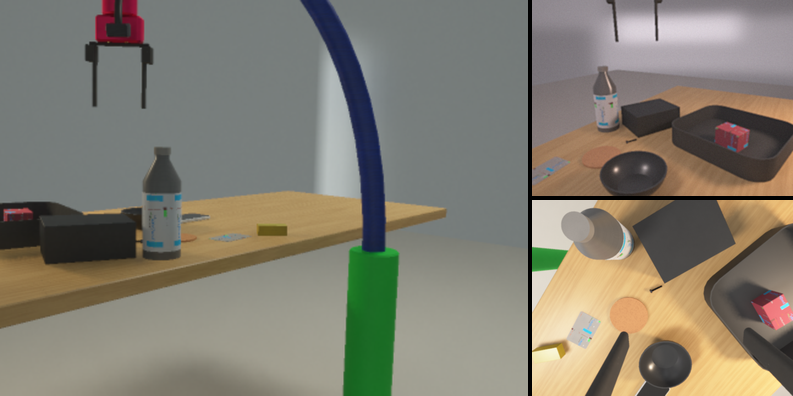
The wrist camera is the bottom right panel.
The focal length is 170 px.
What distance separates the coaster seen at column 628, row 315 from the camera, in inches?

Approximately 16 in

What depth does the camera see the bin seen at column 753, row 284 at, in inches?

Approximately 15 in

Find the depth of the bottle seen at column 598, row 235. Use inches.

Approximately 8 in

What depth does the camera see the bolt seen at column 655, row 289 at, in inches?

Approximately 15 in

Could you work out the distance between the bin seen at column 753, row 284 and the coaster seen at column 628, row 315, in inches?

Approximately 12 in

